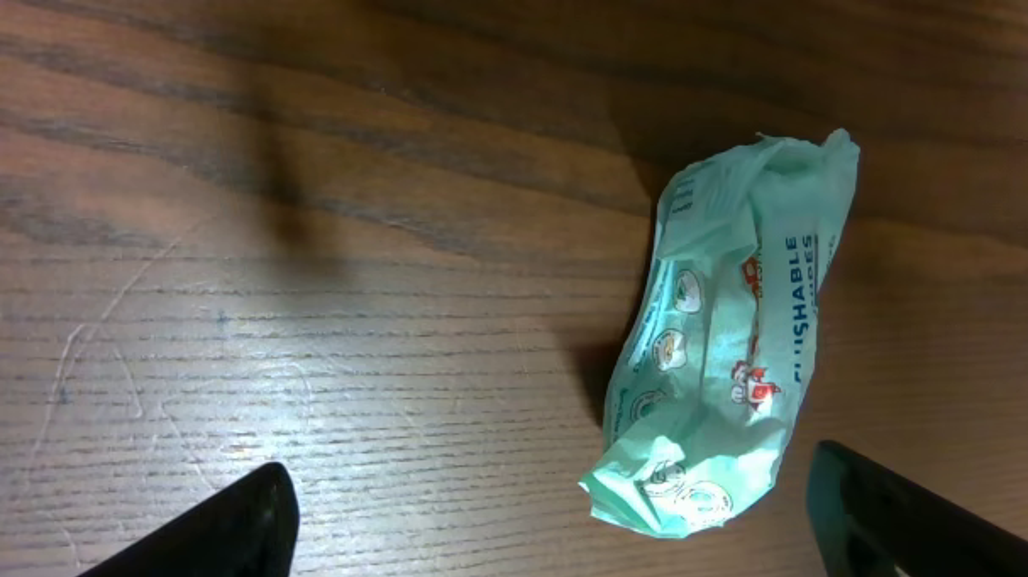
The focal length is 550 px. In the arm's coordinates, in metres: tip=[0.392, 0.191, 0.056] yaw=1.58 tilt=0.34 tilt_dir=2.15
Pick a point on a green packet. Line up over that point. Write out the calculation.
Green packet: at (713, 373)
Spot straight below the gripper: (471, 372)
Offset right in the image: about 0.059 m
Offset up in the image: about 0.003 m
Image right, in the arm's axes = (cos(yaw), sin(yaw)) = (cos(1.58), sin(1.58)) = (-0.009, 1.000)
Image up, in the arm's axes = (-sin(yaw), cos(yaw)) = (-1.000, -0.009)
Move = offset right * image right + offset up * image up = 0.059 * (-0.009, 1.000) + 0.003 * (-1.000, -0.009) = (-0.004, 0.059) m
Target = tip + move = (0.392, 0.191) + (-0.004, 0.059) = (0.388, 0.250) m
Distance to move = sqrt((-0.004)^2 + 0.059^2) = 0.059 m
Lined up before moving (within 0.02 m)? 0.059 >= 0.02, so no
